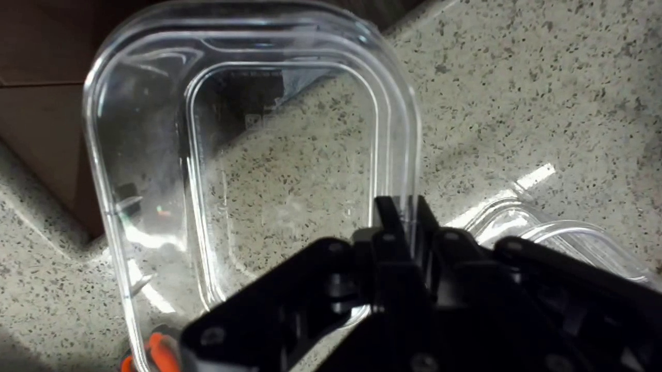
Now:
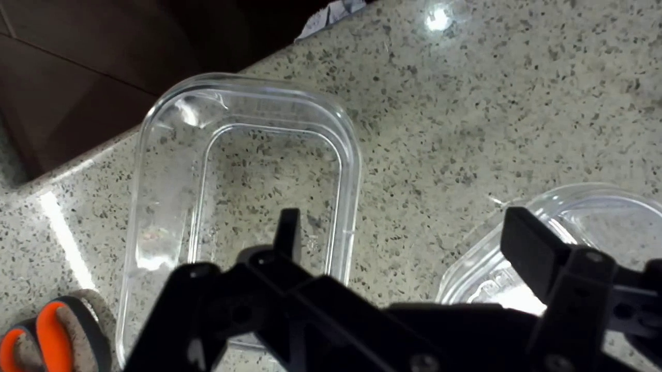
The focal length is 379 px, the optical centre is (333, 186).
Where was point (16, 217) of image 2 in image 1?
[96, 274]
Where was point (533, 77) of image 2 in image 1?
[517, 97]
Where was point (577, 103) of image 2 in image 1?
[553, 115]
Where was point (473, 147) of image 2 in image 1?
[469, 163]
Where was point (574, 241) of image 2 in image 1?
[551, 223]
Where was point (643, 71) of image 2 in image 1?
[608, 80]
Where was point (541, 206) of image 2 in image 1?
[525, 202]
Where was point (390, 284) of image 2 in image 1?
hidden
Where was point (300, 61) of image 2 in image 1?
[313, 110]
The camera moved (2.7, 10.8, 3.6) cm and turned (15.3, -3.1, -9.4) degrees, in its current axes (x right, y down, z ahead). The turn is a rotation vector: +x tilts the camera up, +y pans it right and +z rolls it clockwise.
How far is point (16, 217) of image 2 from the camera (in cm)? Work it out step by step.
In image 1: (96, 274)
Lens distortion: small
Corrected for the turn = (96, 274) rotated by (-15.3, 3.1, 9.4) degrees = (84, 342)
Shift in y = 342 - 217 = 125 px
Pixels from centre = 342 - 186 = 156 px
Depth = (focal length * move down - pixels from centre * move ahead) / shift = (379 * 10.8 - 156 * 3.6) / 125 = (4093.2 - 561.6) / 125 = 3531.6 / 125 = 28.3 cm
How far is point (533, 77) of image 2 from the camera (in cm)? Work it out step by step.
In image 1: (517, 97)
Lens distortion: small
Corrected for the turn = (517, 97) rotated by (-15.3, 3.1, 9.4) degrees = (544, 231)
Shift in y = 231 - 77 = 154 px
Pixels from centre = 231 - 186 = 45 px
Depth = (focal length * move down - pixels from centre * move ahead) / shift = (379 * 10.8 - 45 * 3.6) / 154 = (4093.2 - 162) / 154 = 3931.2 / 154 = 25.5 cm
